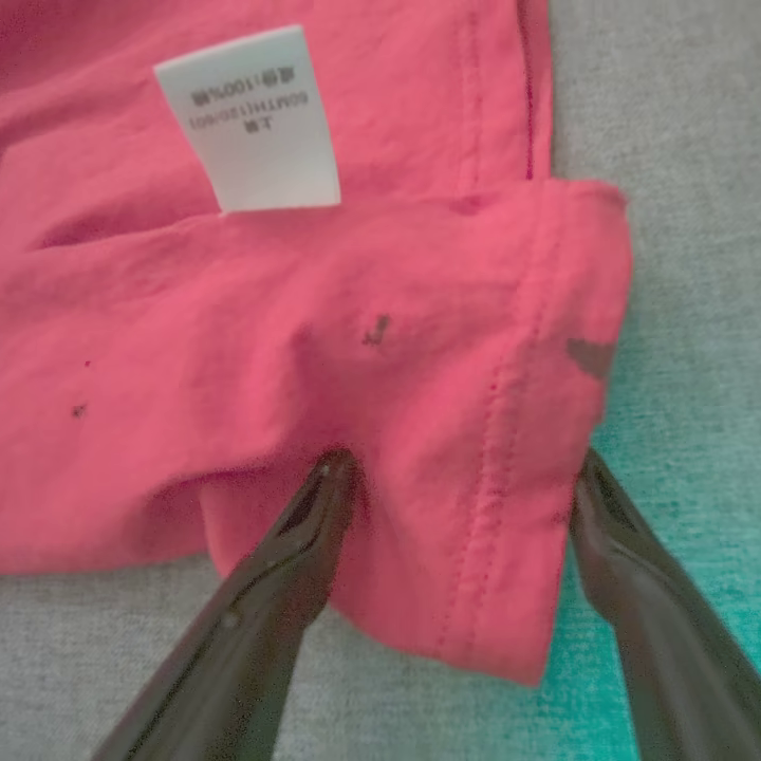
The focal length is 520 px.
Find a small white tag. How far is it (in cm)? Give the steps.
Position in the image: (240, 88)
Opposite edges: (227, 43), (270, 209)
Apparent size = sqrt((270 - 227)^2 + (209 - 43)^2) = 171 px
Real size ≈ 3.1 cm
Depth = focal length * real size / apparent size = 520 * 3.1 / 171 = 9.4 cm
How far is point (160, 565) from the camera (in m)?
0.113
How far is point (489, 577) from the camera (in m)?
0.089
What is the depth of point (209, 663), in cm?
6.4
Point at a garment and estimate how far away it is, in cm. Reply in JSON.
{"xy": [80, 355], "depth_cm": 11.7}
